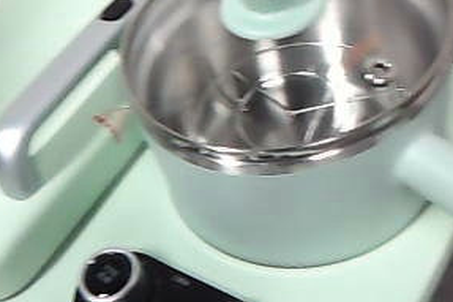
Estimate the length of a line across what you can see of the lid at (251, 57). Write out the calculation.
True span ≈ 15.1 cm
Opposite edges: (130, 93), (452, 0)
Span in pixels = √((452 − 130)² + (93 − 0)²) = 335 px
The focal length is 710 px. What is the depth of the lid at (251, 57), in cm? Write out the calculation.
Depth = focal length × true span / span in pixels = 710 × 15.1 / 335 = 32.0 cm
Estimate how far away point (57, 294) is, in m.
0.383
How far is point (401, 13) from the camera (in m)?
0.319
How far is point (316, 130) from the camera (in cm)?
31.4
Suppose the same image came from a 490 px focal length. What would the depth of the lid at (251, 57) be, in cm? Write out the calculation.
Depth = focal length × true span / span in pixels = 490 × 15.1 / 335 = 22.1 cm
